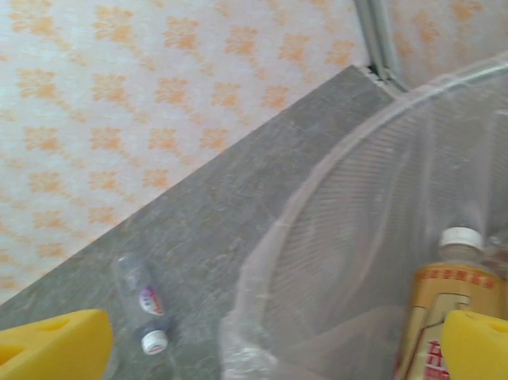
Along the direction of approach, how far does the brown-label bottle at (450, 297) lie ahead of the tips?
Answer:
3.8 in.
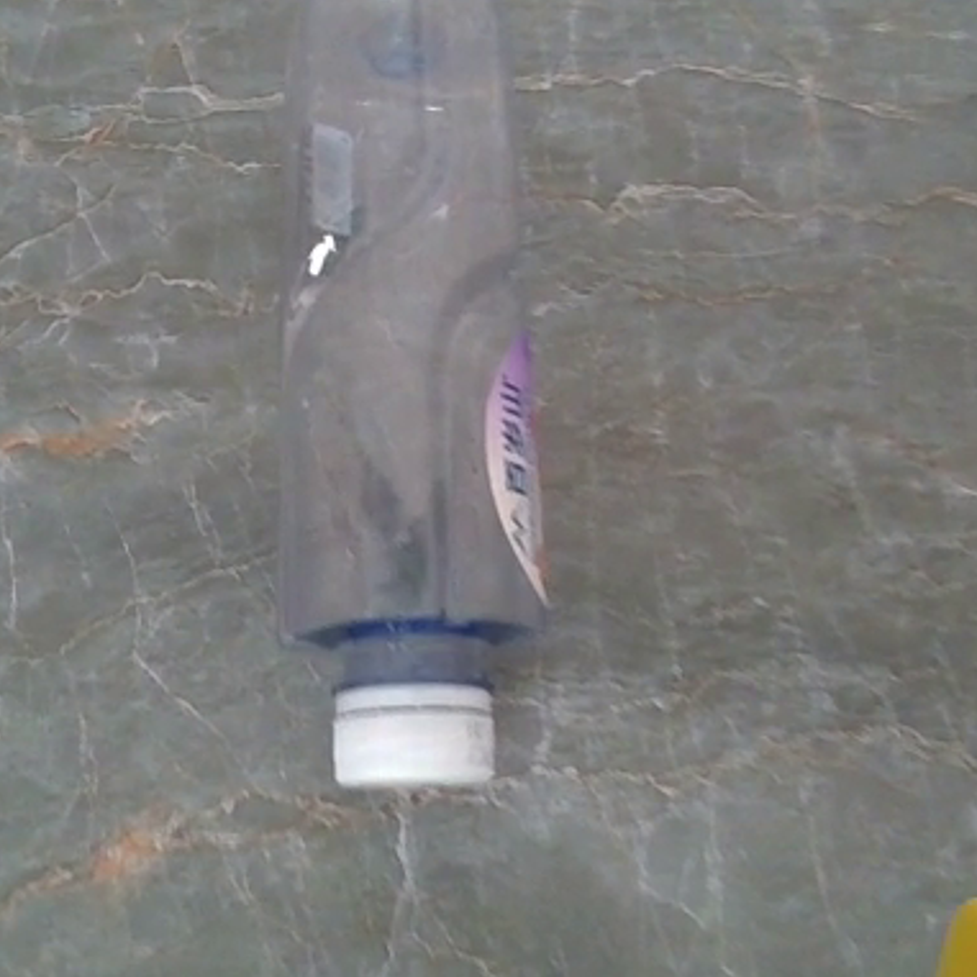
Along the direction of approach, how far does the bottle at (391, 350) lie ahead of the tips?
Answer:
5.1 in.
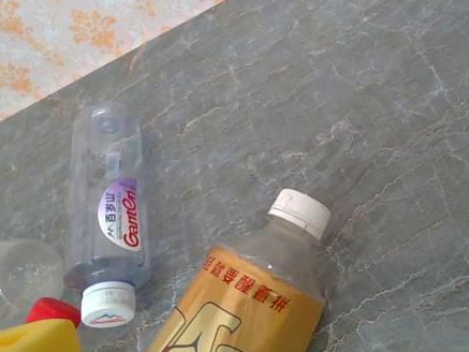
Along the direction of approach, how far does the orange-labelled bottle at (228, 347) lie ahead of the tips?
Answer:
2.4 in.
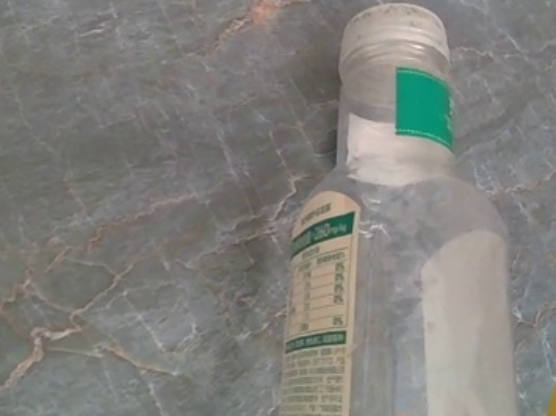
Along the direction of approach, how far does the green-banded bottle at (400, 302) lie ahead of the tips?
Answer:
2.7 in.
